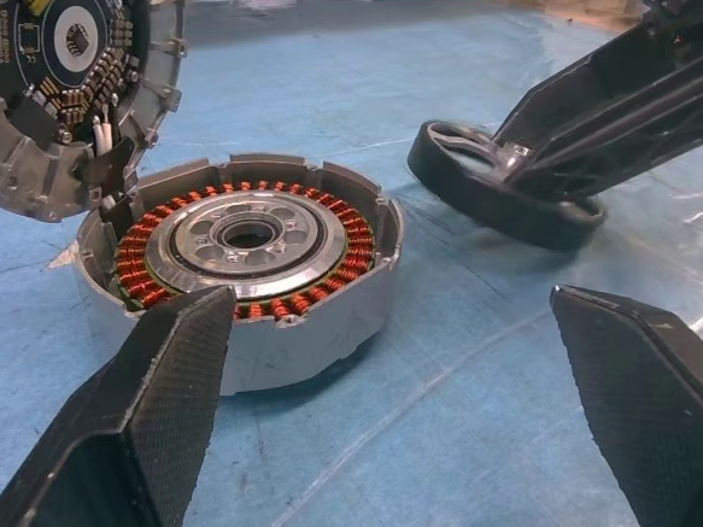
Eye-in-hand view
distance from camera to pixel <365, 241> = 14.6 cm.
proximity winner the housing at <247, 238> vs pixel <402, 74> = The housing at <247, 238>.
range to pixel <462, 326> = 15.7 cm.
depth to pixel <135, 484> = 6.1 cm.
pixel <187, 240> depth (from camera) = 14.0 cm.
